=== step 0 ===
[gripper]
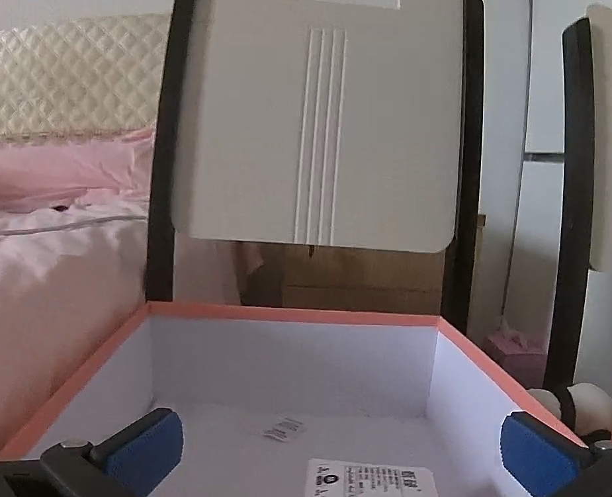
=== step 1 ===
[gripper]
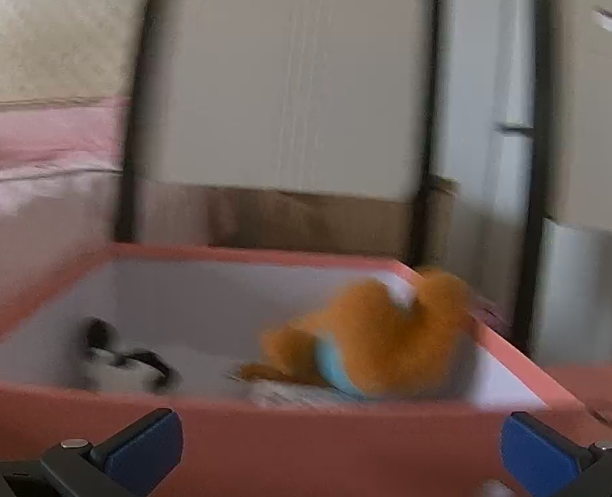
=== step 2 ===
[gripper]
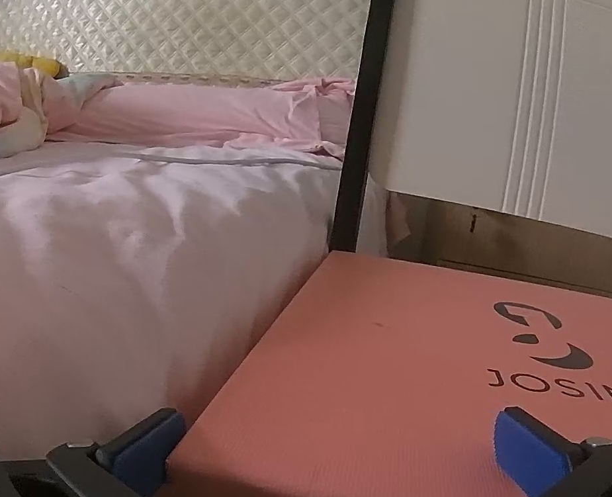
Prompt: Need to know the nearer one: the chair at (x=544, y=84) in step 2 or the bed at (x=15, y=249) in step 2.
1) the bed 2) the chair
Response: 1)

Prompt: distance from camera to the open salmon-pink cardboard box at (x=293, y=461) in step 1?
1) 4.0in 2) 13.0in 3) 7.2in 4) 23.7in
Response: 3)

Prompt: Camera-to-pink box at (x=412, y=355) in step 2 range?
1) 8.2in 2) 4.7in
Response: 1)

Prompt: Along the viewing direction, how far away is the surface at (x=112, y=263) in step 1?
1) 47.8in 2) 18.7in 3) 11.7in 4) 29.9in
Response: 2)

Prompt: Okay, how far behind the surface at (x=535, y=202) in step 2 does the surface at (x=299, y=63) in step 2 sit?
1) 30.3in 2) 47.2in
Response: 1)

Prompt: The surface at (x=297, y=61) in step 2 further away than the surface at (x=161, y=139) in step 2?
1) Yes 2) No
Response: 1)

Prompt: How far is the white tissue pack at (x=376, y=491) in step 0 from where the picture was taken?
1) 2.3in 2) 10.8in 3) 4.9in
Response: 2)

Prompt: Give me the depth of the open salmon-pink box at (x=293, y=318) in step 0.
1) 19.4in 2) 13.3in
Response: 1)

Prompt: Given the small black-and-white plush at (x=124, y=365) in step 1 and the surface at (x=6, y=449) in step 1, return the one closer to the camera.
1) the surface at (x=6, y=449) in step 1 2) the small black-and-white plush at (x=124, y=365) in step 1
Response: 1)

